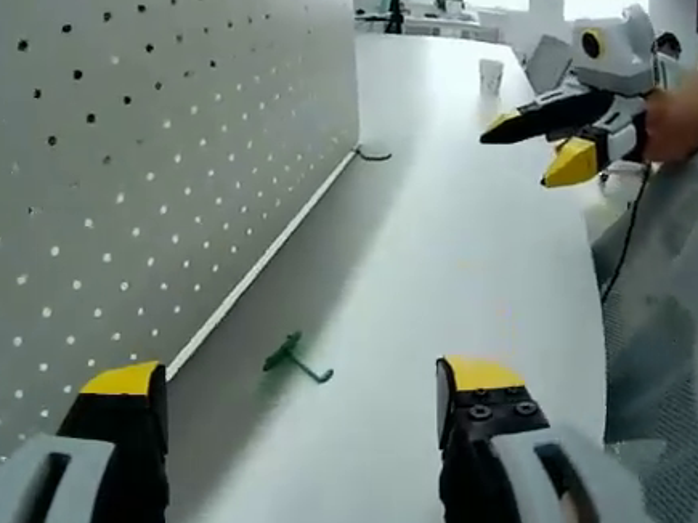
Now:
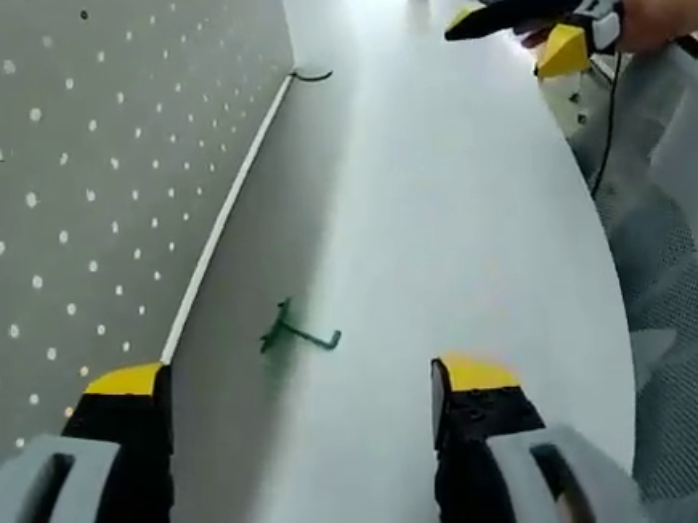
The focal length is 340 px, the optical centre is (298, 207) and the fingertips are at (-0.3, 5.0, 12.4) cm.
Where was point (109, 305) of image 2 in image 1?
[128, 321]
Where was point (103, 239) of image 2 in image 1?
[137, 269]
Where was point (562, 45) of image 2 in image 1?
[571, 158]
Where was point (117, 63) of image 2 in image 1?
[197, 121]
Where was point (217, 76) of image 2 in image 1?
[284, 141]
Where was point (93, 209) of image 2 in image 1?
[135, 243]
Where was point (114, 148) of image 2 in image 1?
[167, 196]
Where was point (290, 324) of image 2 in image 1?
[294, 355]
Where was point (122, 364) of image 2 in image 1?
[121, 365]
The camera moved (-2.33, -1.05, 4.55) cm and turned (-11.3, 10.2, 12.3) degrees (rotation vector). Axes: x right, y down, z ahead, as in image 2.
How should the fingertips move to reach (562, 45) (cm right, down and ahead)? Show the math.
Match in image 1: (571, 158)
Lens distortion: too large to triangulate
Depth by eye ≈ 13.8 cm
Right of the camera ≈ 15.7 cm
Down from the camera ≈ -9.6 cm
From the fingertips = (right, down, depth) − fingertips = (15.7, -9.6, 13.8) − (-0.3, 5.0, 12.4) = (16.0, -14.6, 1.4) cm
Between the fingers? no
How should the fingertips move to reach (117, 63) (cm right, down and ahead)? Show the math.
Match in image 1: (197, 121)
Lens distortion: too large to triangulate
Depth by eye ≈ 15.3 cm
Right of the camera ≈ -9.7 cm
Down from the camera ≈ -7.8 cm
From the fingertips = (right, down, depth) − fingertips = (-9.7, -7.8, 15.3) − (-0.3, 5.0, 12.4) = (-9.4, -12.8, 2.9) cm
Between the fingers? no
